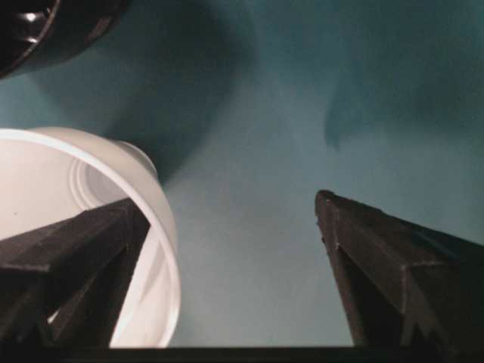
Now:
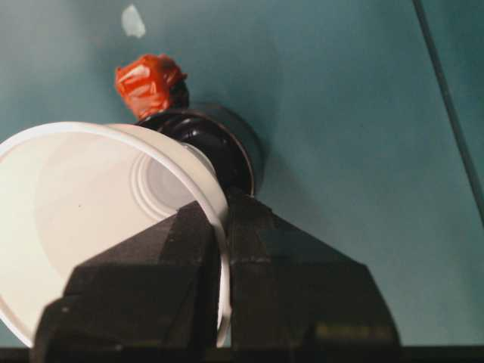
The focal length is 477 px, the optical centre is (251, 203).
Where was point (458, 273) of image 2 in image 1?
[468, 138]
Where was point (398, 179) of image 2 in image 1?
out of view
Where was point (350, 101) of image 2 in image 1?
out of view
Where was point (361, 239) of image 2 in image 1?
[312, 86]
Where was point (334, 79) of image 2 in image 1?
out of view
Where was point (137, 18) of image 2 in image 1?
out of view
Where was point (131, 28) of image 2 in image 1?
out of view
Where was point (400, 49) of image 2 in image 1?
out of view
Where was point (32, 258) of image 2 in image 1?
out of view
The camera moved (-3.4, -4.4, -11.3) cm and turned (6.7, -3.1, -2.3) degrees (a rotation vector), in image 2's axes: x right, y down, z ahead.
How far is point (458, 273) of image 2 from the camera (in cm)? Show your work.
Same point in image 1: (468, 138)
Lens distortion: small
With the camera's turn undone = (468, 138) rotated by (-6.7, 3.1, 2.3) degrees = (499, 203)
Shift in y = 203 - 273 = -70 px
Pixels from centre = 203 - 203 = 0 px
Depth = (focal length · move down - pixels from centre · move ahead) / shift = (477 · (-4.4) - 0 · (-11.3)) / (-70) = (-2098.8 - 0) / (-70) = -2098.8 / (-70) = 30.0 cm
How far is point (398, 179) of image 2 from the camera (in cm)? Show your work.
Same point in image 1: out of view, so can't triangulate
Depth by eye ≈ 28.1 cm
